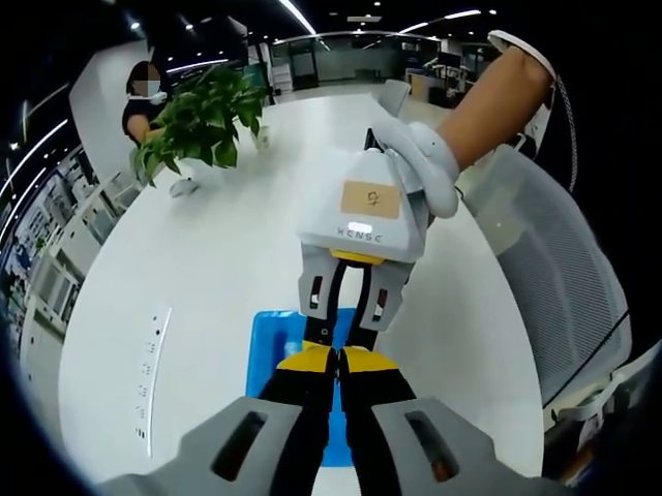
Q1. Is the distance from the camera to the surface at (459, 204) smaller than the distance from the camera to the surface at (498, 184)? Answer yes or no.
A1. no

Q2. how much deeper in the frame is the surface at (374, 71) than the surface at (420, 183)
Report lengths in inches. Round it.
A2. 172

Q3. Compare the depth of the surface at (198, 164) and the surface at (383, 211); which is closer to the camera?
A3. surface at (383, 211)

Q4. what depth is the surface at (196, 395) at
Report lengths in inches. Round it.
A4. 8

